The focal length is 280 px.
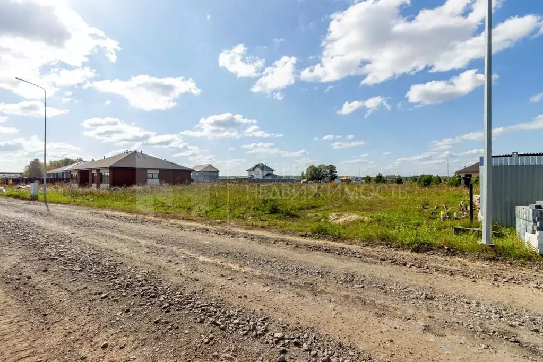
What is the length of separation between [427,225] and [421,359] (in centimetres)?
691

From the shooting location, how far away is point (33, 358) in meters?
2.62

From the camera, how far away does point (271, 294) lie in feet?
12.7

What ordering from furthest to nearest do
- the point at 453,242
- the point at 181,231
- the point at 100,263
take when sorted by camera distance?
the point at 181,231 → the point at 453,242 → the point at 100,263

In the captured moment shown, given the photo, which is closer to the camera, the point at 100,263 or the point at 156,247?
the point at 100,263

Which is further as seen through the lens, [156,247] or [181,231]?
[181,231]

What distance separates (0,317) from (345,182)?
43738 millimetres

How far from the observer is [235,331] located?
299cm

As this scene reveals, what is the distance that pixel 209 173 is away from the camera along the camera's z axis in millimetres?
69875

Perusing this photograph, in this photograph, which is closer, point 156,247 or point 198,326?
point 198,326

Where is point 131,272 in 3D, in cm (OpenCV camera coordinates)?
(-233, 152, 473)

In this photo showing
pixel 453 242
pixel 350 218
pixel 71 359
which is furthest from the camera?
pixel 350 218

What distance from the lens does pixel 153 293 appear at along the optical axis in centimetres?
387

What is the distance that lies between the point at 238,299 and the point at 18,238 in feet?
23.5

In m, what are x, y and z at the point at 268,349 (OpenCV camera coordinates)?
(-0.03, 1.60, 2.69)

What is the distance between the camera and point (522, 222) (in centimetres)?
664

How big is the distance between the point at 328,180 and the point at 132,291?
59.4 meters

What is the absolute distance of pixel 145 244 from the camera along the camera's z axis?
266 inches

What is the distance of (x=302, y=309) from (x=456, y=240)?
5070 mm

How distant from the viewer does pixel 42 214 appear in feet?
40.0

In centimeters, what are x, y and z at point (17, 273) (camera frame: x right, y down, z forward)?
(-430, 156, 481)

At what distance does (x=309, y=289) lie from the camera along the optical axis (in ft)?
13.4

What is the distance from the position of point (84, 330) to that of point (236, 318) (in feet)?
5.29
